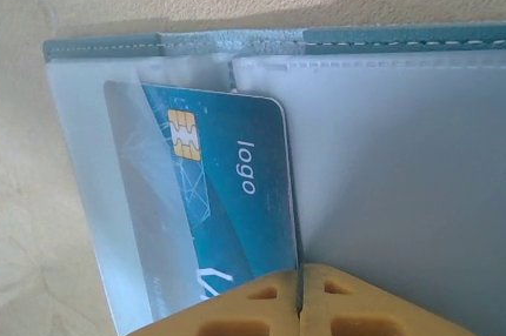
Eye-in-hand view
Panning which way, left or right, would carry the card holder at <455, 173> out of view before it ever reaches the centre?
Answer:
left
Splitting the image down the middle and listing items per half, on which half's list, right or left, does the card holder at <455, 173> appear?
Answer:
right
